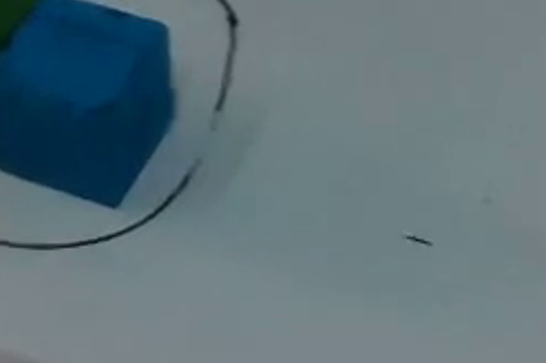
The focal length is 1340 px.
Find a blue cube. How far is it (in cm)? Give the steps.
Pixel: (76, 91)
Opposite edges: (47, 184), (106, 7)
Apparent size = sqrt((106 - 47)**2 + (184 - 7)**2) = 187 px
Physical size ~ 6.7 cm
Distance = focal length * physical size / apparent size = 1340 * 6.7 / 187 = 48.0 cm
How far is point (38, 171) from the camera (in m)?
0.483
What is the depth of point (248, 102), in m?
0.516
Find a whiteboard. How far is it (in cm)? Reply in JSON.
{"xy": [445, 282], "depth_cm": 45.9}
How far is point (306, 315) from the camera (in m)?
0.452
